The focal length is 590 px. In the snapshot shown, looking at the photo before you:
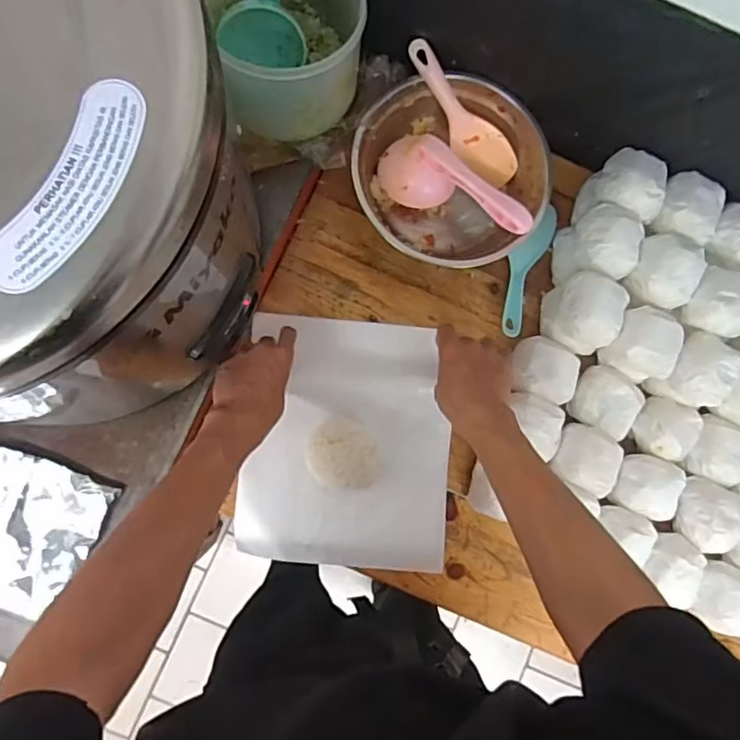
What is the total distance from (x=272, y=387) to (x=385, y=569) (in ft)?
0.884

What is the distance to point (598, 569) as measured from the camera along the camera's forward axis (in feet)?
1.375

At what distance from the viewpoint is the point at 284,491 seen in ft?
2.295

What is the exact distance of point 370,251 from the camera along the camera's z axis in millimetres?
737

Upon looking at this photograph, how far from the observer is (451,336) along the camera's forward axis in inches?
26.06

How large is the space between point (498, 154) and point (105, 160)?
53.3 cm

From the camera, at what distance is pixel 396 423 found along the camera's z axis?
2.335 feet

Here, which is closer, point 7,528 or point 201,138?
point 201,138

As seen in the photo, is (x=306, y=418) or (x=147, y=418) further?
(x=306, y=418)

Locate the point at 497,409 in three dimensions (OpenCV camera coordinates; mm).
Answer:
(125, 39, 574)

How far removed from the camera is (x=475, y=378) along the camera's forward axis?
59.7cm

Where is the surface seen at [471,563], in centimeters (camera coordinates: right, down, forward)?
(12.3, 23.6, 71.2)

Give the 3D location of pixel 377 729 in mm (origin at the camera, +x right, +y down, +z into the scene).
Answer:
(5, 231, 375)

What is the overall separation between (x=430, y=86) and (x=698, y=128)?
0.972 ft

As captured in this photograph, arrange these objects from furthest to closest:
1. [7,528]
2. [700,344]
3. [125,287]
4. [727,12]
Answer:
[700,344] > [7,528] > [727,12] > [125,287]

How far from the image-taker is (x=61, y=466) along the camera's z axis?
0.614 metres

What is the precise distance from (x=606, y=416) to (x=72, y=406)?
60.8 cm

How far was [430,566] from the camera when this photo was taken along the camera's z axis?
69.1 centimetres

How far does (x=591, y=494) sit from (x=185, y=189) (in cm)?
56.7

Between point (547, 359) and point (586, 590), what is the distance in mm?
330

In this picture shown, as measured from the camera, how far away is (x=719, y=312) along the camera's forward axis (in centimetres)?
67.1

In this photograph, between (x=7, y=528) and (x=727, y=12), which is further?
(x=7, y=528)

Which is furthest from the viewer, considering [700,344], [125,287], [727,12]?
[700,344]
